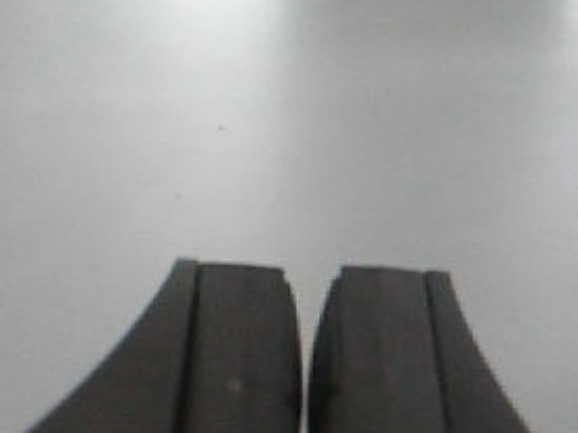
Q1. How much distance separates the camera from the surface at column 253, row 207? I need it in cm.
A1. 177 cm.

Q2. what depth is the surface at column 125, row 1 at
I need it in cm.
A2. 251 cm.

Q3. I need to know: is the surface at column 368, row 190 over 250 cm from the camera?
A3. Nope.

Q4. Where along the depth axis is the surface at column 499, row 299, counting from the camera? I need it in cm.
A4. 157 cm.

